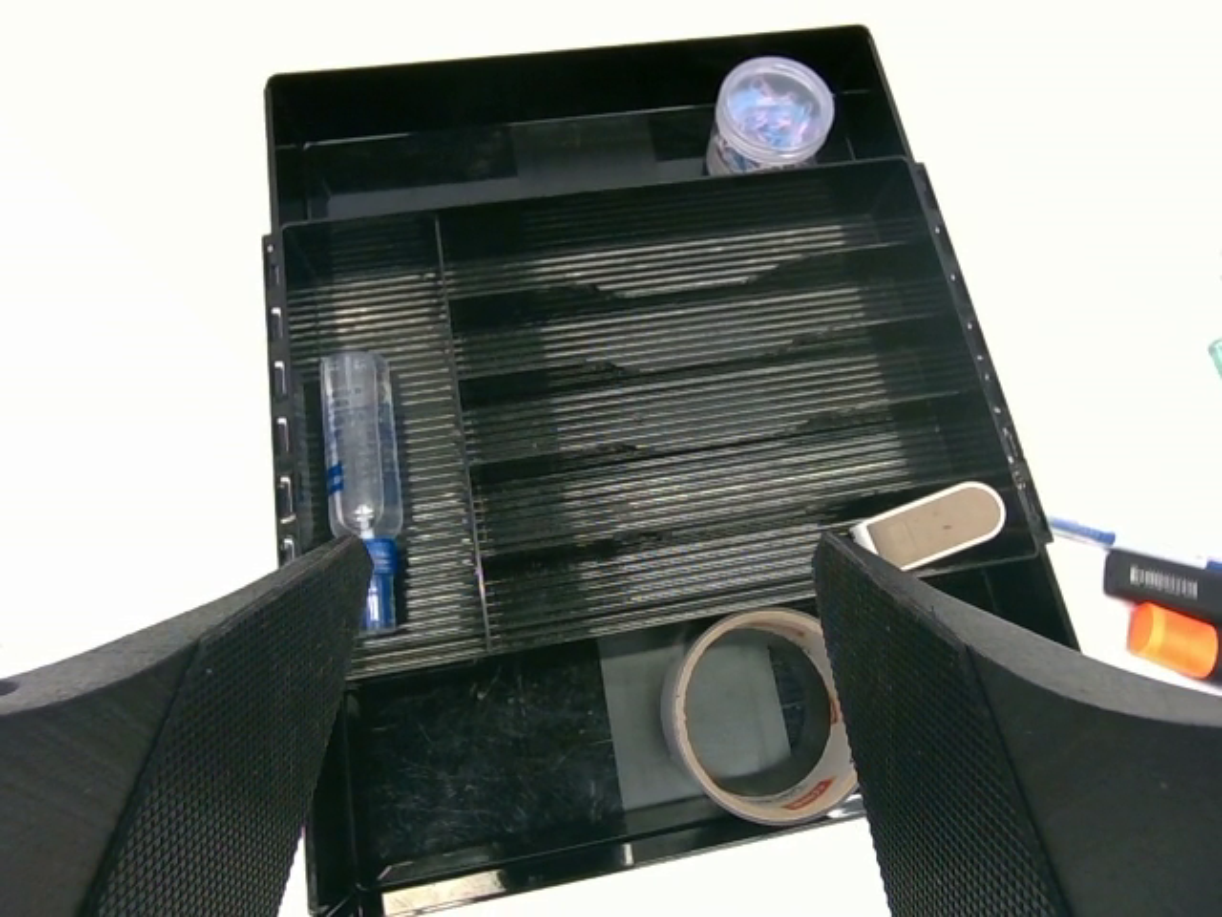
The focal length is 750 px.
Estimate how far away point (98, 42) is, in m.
0.426
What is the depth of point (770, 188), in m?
0.388
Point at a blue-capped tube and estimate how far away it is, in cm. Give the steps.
Position in the image: (359, 480)
Opposite edges: (355, 351), (374, 633)
Apparent size = √((374 − 355)² + (633 − 351)²) = 283 px
Actual size ≈ 13.0 cm
Distance = focal length × actual size / apparent size = 750 × 13.0 / 283 = 34.5 cm
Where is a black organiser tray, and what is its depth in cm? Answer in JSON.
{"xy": [575, 870], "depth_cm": 29.3}
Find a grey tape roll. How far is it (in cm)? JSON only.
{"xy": [764, 713], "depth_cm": 34.2}
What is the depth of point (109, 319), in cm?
37.8
